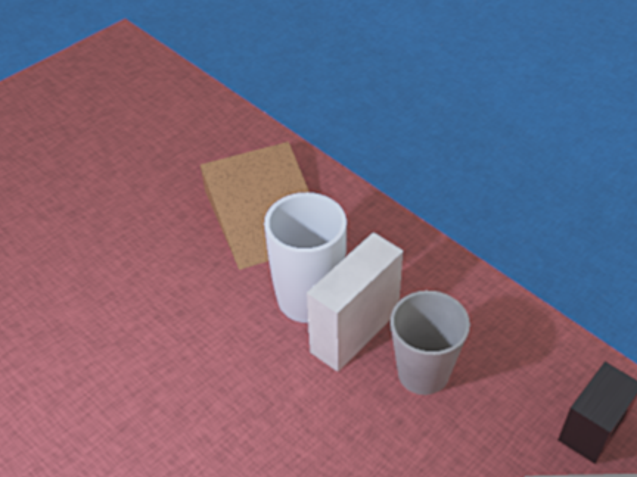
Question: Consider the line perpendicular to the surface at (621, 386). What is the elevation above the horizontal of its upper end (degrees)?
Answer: 90

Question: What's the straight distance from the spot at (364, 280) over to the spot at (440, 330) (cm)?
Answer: 11.5

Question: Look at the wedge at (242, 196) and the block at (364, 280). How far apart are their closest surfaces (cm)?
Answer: 10.4

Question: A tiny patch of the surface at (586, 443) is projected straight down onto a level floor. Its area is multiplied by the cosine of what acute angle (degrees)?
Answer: 90

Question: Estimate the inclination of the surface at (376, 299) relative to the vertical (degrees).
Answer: 0

